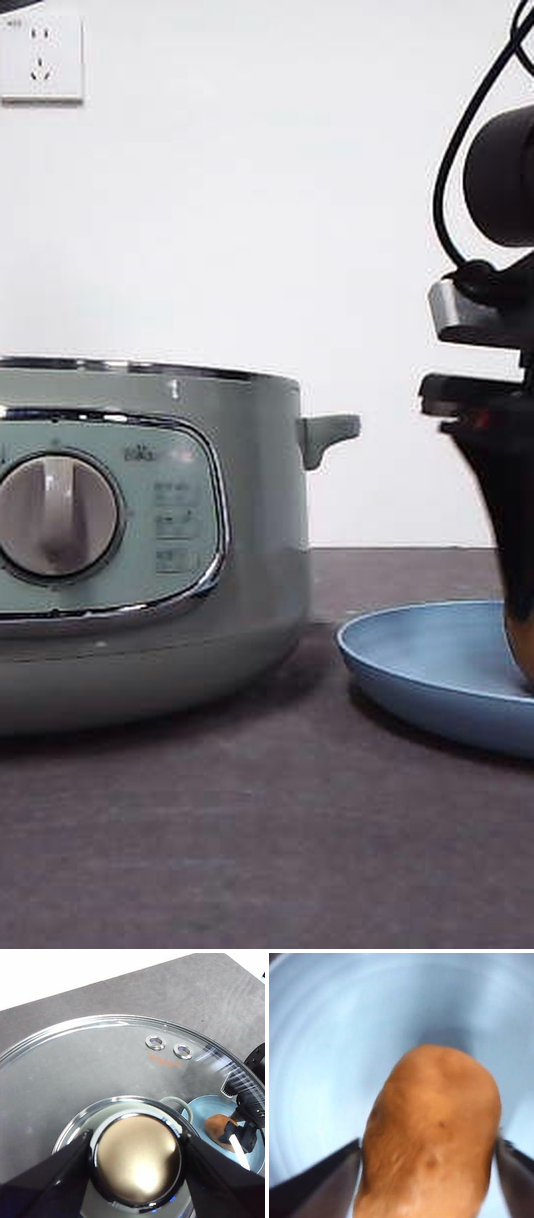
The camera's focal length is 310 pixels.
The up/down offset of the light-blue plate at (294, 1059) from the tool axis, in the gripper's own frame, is 2.9 cm up.
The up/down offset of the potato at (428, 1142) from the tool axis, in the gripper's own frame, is 1.8 cm up.
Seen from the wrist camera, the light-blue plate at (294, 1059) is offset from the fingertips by 6.7 cm left.
